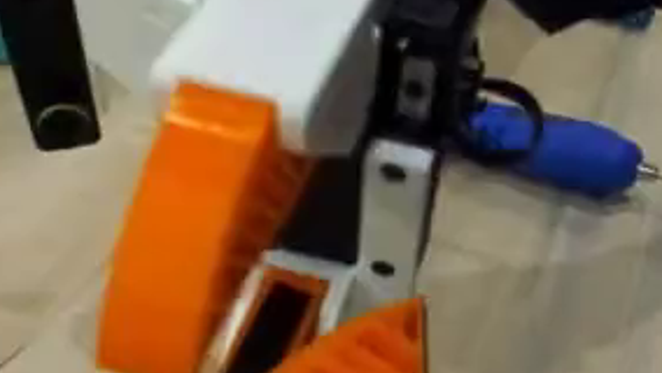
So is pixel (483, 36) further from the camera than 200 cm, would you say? No.
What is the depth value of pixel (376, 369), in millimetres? Around 136 mm.
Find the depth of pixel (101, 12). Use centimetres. The camera is 30.5 cm from pixel (101, 12).
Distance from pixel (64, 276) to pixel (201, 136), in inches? That's roughly 14.0 in.
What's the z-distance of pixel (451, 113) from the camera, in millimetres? Roughly 228 mm.
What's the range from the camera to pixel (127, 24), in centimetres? Roughly 29.6 cm from the viewpoint.
